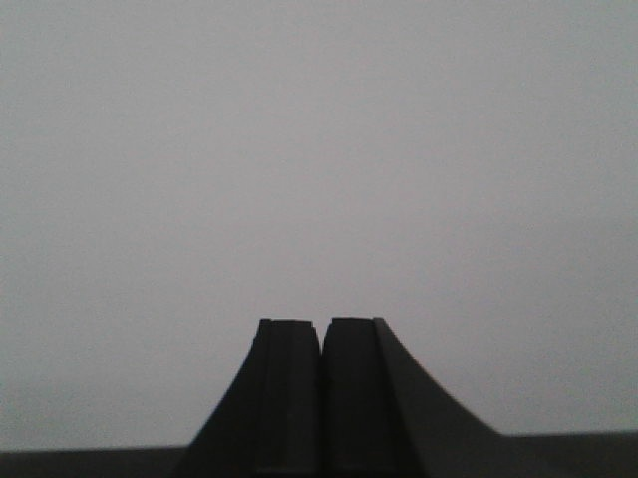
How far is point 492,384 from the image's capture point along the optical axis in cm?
83.4

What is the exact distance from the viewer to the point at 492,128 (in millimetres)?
773

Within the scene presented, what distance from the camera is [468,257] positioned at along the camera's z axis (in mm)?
799

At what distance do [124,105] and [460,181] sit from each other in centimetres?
52.6

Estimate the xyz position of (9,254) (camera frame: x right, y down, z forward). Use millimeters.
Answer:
(-472, 48, 755)

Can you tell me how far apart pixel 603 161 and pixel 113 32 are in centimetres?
77.2

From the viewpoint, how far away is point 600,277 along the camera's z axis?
81.2 centimetres

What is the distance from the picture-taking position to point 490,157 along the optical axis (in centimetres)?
77.9

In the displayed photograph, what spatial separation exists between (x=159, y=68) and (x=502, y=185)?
0.56 m

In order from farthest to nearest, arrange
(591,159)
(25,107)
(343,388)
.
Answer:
(591,159) > (25,107) > (343,388)

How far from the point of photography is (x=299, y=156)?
2.502 feet

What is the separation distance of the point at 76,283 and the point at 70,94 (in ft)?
0.94

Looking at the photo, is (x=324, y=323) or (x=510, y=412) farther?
(x=510, y=412)

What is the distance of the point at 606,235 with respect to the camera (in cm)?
80.3

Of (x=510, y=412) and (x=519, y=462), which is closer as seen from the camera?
(x=519, y=462)

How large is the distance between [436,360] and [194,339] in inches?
15.59

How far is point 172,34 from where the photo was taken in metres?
0.72

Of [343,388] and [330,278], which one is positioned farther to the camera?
[330,278]

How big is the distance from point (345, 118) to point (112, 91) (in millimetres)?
348

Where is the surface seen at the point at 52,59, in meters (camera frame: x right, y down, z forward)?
(-0.388, -0.238, 0.721)

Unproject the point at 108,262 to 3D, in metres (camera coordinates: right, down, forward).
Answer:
(-0.328, 0.061, 0.767)

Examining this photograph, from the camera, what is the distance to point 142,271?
77.3 cm

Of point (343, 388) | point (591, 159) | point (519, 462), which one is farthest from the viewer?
point (591, 159)
